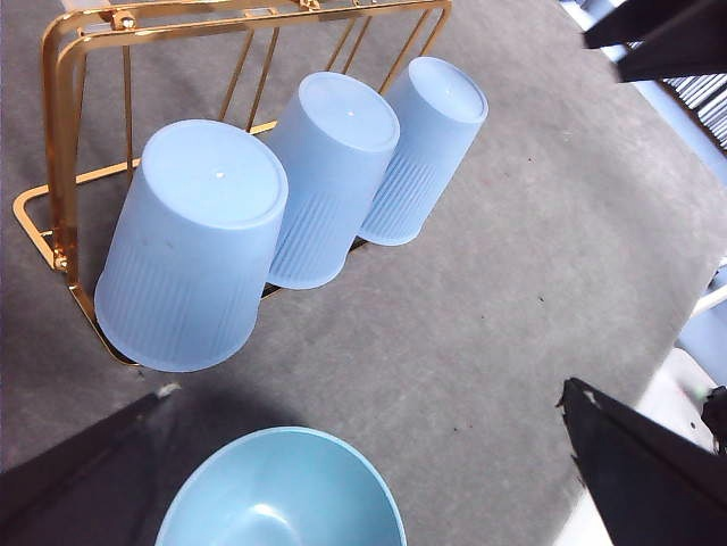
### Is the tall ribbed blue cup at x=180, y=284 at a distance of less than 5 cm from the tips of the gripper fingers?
no

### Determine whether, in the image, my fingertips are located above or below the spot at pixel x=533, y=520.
above

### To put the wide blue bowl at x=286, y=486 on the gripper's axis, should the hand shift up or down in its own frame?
down

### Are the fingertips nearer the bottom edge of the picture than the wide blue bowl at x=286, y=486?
no

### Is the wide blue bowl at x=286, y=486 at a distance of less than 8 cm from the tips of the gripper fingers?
no

